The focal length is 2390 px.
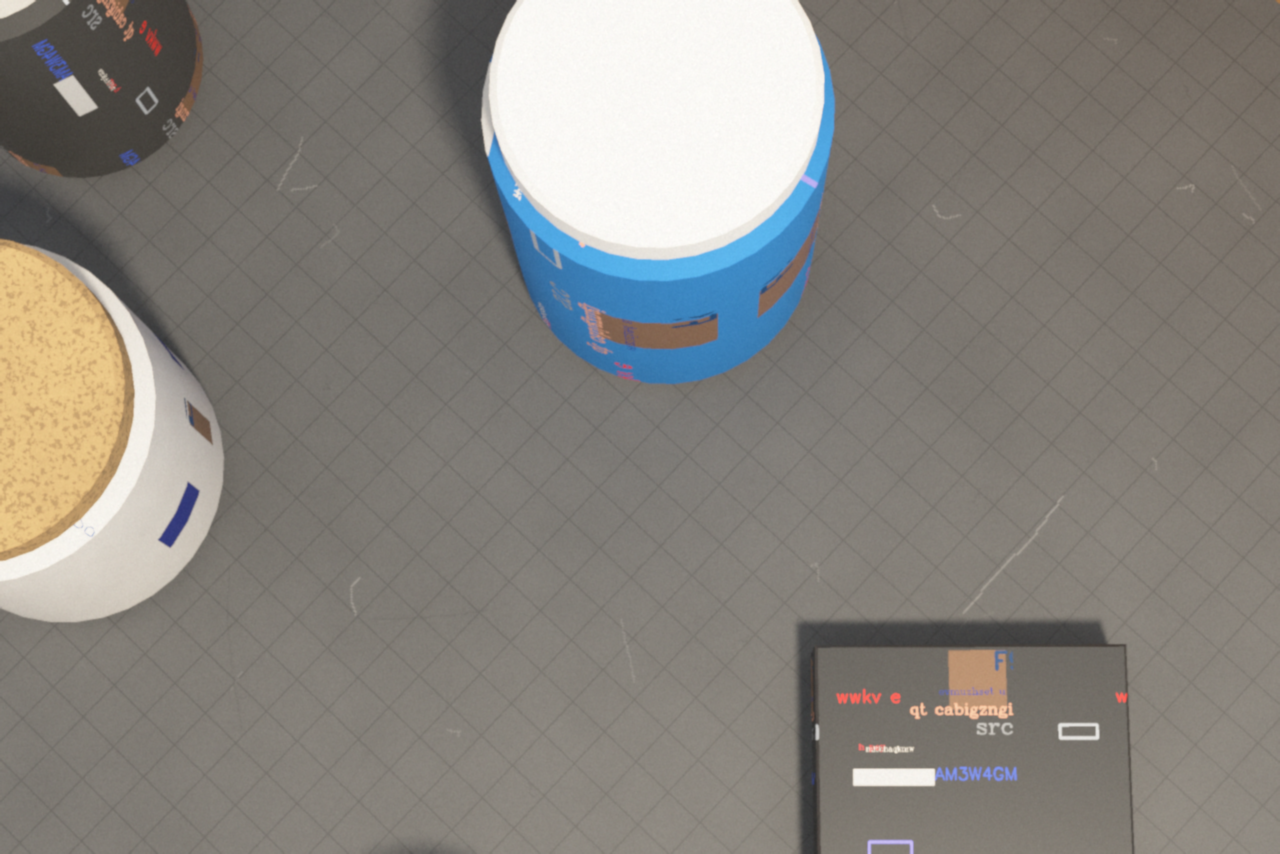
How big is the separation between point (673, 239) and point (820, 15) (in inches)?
7.36

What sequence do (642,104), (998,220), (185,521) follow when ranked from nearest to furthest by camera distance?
(642,104)
(185,521)
(998,220)

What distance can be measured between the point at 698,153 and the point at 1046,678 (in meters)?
0.19

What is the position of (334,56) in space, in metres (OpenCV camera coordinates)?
(-0.093, -0.112, 0.725)

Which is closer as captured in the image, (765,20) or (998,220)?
(765,20)

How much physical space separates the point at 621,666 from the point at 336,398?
0.12 meters

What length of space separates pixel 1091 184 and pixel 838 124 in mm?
77

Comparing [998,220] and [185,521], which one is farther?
[998,220]

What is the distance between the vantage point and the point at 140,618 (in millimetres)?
693

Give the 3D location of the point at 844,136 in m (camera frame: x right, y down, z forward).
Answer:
(0.061, -0.087, 0.715)

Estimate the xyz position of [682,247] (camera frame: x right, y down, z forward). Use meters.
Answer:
(0.010, -0.042, 0.564)

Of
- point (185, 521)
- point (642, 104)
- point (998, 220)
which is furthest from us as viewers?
point (998, 220)

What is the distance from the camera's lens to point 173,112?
70.4cm

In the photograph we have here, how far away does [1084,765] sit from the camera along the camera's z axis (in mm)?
652

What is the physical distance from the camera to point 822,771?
2.143ft

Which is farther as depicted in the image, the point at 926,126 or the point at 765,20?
the point at 926,126

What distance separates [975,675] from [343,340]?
209mm

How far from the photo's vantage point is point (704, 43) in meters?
0.57

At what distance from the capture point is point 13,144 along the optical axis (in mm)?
689

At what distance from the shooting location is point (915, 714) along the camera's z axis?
65.6 cm

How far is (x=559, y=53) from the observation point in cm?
56.9

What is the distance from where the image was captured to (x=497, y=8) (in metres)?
0.73

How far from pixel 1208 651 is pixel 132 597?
0.31 meters
